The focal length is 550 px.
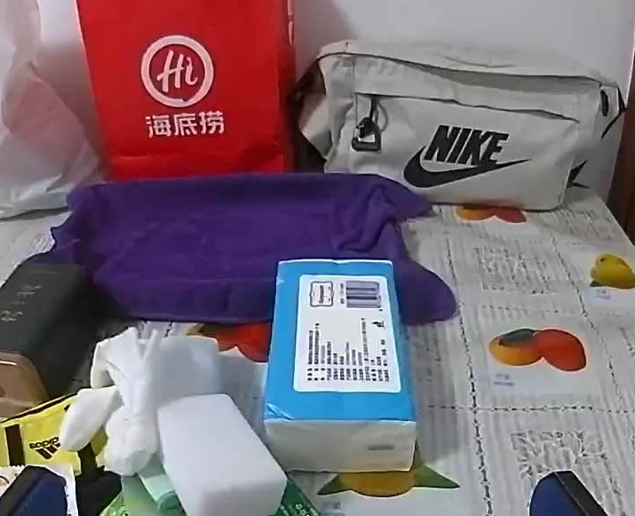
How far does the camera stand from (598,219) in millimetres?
614

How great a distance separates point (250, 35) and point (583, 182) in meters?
0.526

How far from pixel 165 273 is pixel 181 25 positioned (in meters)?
0.274

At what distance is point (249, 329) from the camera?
1.460 feet

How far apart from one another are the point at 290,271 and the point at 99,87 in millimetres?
372

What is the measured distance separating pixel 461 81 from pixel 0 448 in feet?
1.847

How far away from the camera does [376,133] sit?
59.7 centimetres

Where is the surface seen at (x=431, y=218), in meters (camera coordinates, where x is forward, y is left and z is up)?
(0.601, -0.126, 0.045)

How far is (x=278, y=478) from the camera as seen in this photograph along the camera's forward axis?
0.882 ft

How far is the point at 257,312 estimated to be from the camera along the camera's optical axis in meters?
0.447

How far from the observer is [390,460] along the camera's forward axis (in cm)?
32.0

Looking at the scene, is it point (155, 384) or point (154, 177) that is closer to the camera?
point (155, 384)

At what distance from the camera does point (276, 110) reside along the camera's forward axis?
0.600 metres

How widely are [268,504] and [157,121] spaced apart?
48.0 cm

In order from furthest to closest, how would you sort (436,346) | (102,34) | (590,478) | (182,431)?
(102,34) > (436,346) > (590,478) > (182,431)

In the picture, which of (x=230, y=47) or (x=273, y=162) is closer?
(x=230, y=47)

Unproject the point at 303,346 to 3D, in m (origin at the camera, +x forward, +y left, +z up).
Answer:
(0.344, 0.009, -0.056)

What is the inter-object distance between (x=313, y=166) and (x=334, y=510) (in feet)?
1.578

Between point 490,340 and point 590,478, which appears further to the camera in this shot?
point 490,340

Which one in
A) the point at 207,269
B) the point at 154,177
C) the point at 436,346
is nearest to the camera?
the point at 436,346

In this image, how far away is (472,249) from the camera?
1.804 feet

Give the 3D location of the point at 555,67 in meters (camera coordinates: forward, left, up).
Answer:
(0.564, -0.273, 0.224)

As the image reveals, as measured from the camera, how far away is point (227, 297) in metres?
0.441
